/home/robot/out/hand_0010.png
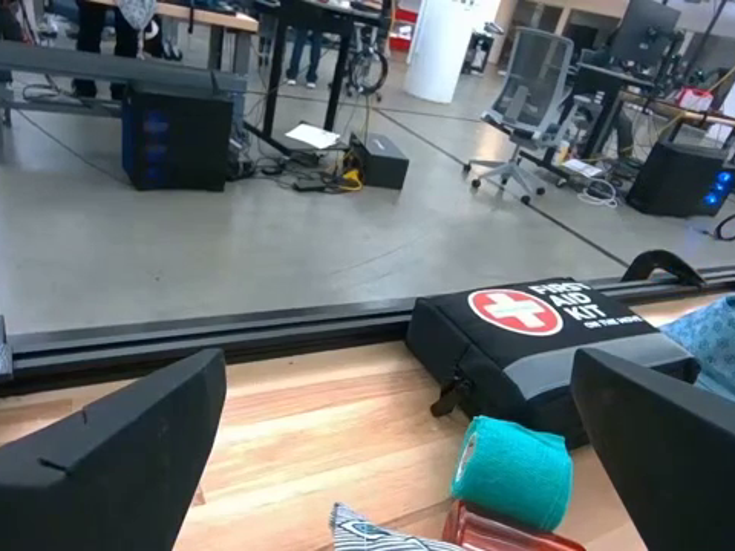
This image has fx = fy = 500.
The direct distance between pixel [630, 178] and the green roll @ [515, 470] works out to 4.93 m.
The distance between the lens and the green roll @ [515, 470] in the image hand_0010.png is 0.25 m.
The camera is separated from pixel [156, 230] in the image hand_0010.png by 2.20 m.
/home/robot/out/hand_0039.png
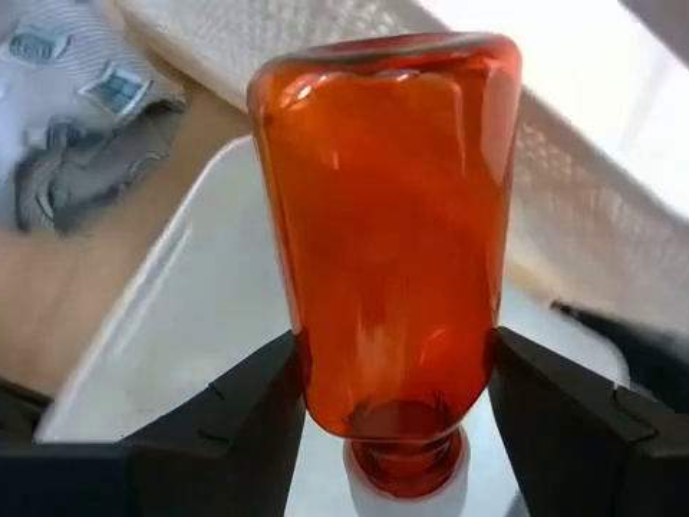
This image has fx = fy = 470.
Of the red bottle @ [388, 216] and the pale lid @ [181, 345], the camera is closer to the red bottle.
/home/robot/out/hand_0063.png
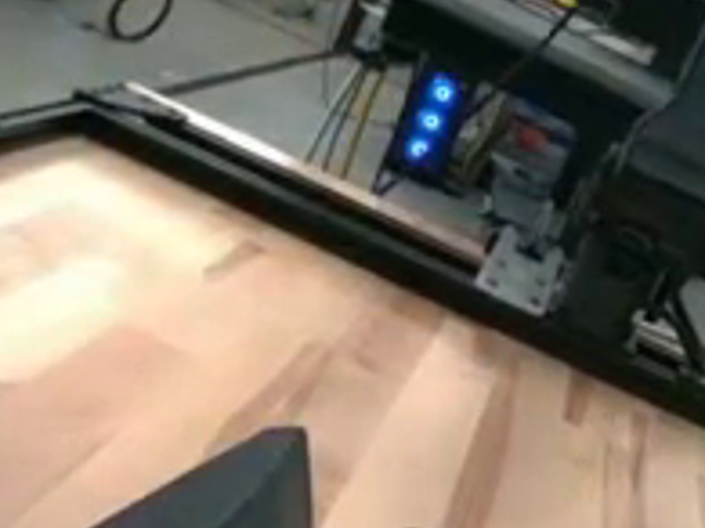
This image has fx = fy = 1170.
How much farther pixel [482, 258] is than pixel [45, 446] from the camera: 0.38 m.
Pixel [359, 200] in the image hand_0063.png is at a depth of 0.86 m.
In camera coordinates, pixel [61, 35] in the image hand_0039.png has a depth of 0.15 m.
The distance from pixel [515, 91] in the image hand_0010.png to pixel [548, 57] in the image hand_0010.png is 0.28 m.
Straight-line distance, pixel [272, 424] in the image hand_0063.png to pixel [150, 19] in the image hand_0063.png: 5.05 m.
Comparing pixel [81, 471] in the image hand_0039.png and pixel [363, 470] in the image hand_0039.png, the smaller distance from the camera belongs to pixel [81, 471] in the image hand_0039.png.
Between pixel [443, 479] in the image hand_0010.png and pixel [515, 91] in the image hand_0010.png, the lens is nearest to pixel [443, 479] in the image hand_0010.png.
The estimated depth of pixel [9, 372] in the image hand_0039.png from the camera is 0.21 m.
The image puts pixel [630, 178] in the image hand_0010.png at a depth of 4.51 m.
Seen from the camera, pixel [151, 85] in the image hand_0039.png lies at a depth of 0.17 m.
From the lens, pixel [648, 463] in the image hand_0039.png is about 0.05 m away.
